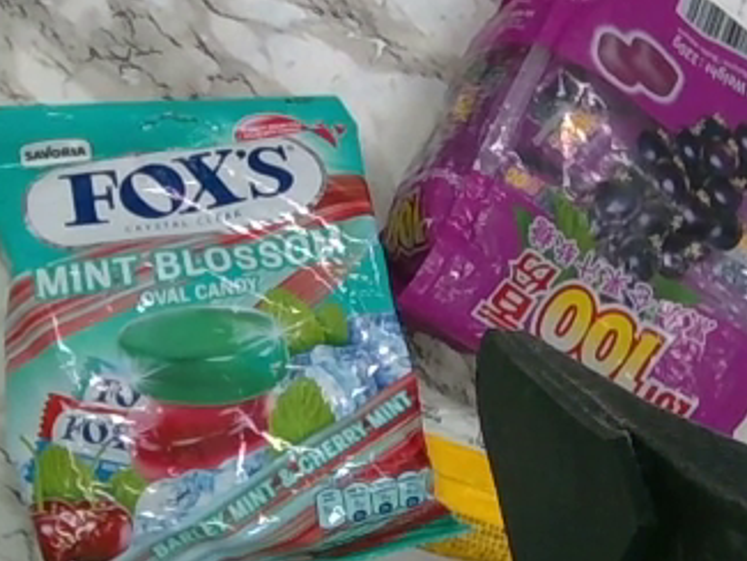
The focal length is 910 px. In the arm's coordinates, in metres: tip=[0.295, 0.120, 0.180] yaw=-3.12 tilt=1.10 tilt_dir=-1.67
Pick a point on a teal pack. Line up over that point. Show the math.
Teal pack: at (217, 415)
Where the gripper would land: (136, 379)
Gap right in the image ≈ 0.024 m
Gap up in the image ≈ -0.011 m
Image right, in the arm's axes = (cos(yaw), sin(yaw)) = (cos(-3.12), sin(-3.12)) = (-1.000, -0.022)
Image up, in the arm's axes = (-sin(yaw), cos(yaw)) = (0.022, -1.000)
Move = gap right * image right + gap up * image up = 0.024 * (-1.000, -0.022) + (-0.011) * (0.022, -1.000) = (-0.024, 0.010) m
New position = tip + move = (0.295, 0.120) + (-0.024, 0.010) = (0.271, 0.130) m
Length of the move = sqrt((-0.024)^2 + 0.010^2) = 0.026 m
Lined up already (within 0.02 m)? 0.026 >= 0.02, so no
